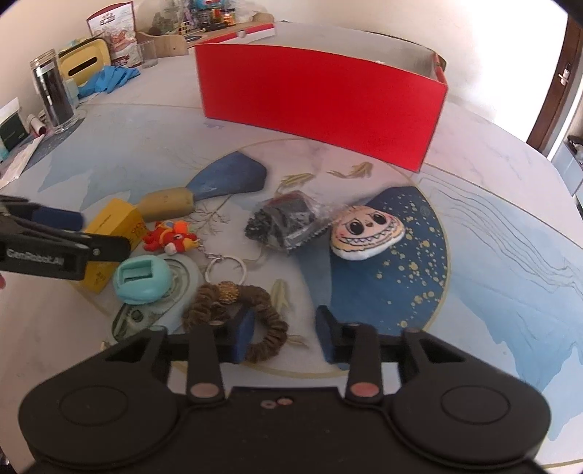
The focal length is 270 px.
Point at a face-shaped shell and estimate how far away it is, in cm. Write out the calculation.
Location: (365, 231)
Opposite edges: (334, 225), (391, 245)
Size in the image = sqrt((391 - 334)**2 + (245 - 225)**2) = 60 px
Actual size ~ 4.2 cm
Distance from the camera = focal length * actual size / size in the image = 270 * 4.2 / 60 = 18.9 cm
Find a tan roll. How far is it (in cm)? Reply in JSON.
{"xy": [173, 203], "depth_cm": 21.4}
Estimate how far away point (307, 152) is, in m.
0.280
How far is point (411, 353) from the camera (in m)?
0.073
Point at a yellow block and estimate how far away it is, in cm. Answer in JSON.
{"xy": [120, 219], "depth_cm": 18.2}
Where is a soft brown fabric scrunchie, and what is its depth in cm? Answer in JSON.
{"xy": [211, 302], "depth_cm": 15.7}
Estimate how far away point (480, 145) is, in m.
0.324
